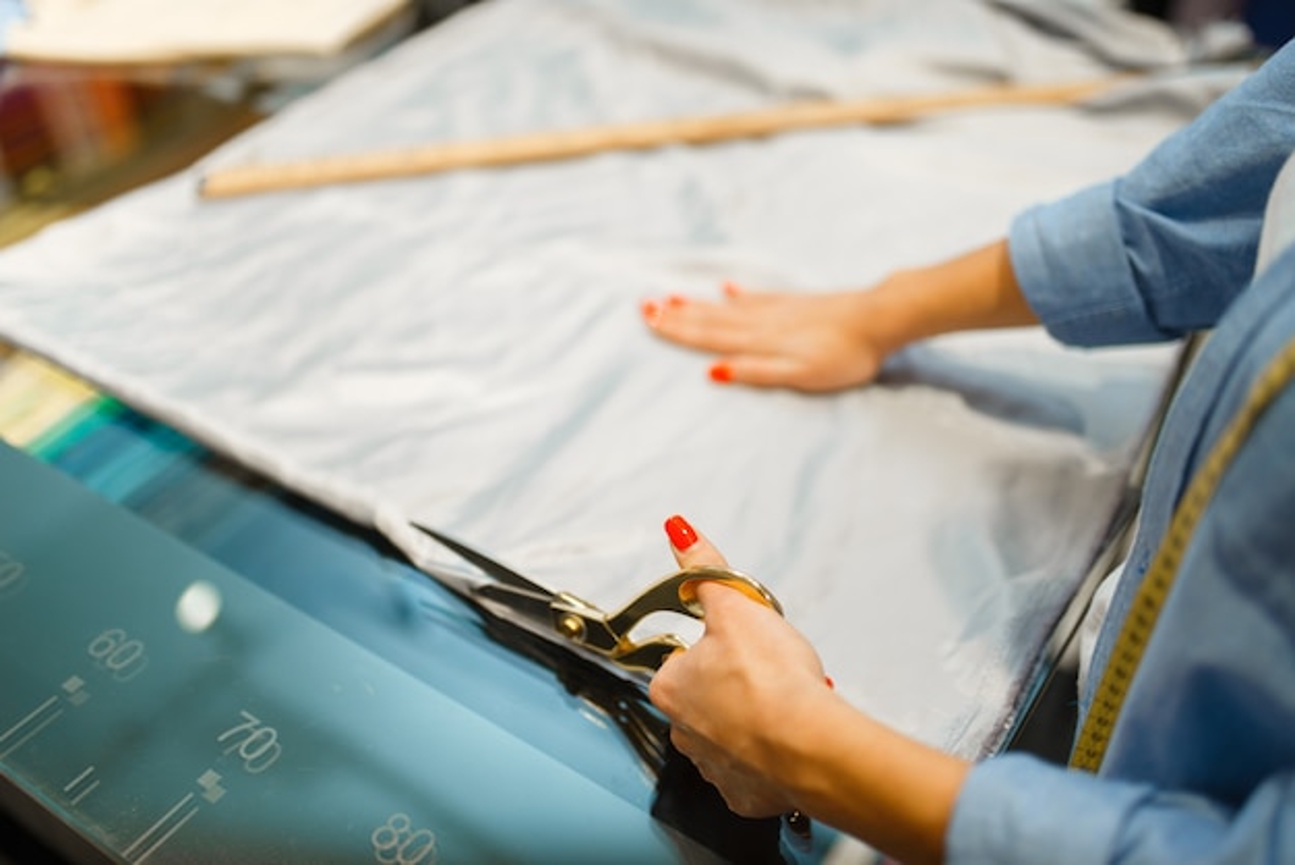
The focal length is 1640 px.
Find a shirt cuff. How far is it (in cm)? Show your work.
Location: (1080, 272)
Edges: (1045, 205), (1118, 342)
Apparent size = √((1118 - 1045)² + (342 - 205)²) = 155 px
True size ≈ 9.6 cm
Depth = focal length · true size / apparent size = 1640 · 9.6 / 155 = 101.6 cm
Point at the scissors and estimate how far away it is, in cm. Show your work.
Location: (609, 628)
Edges: (414, 524), (807, 818)
Apparent size = √((807 - 414)² + (818 - 524)²) = 491 px
True size ≈ 27.4 cm
Depth = focal length · true size / apparent size = 1640 · 27.4 / 491 = 91.5 cm
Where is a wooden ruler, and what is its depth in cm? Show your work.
Location: (629, 135)
Edges: (207, 185), (1126, 77)
Apparent size = √((1126 - 207)² + (185 - 77)²) = 925 px
True size ≈ 76.3 cm
Depth = focal length · true size / apparent size = 1640 · 76.3 / 925 = 135.3 cm
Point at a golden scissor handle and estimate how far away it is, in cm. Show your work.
Location: (648, 605)
Edges: (567, 638), (766, 588)
Apparent size = √((766 - 567)² + (638 - 588)²) = 205 px
True size ≈ 11.3 cm
Depth = focal length · true size / apparent size = 1640 · 11.3 / 205 = 90.4 cm
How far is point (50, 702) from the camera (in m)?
0.900
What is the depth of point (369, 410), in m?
1.095
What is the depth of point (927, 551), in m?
0.994
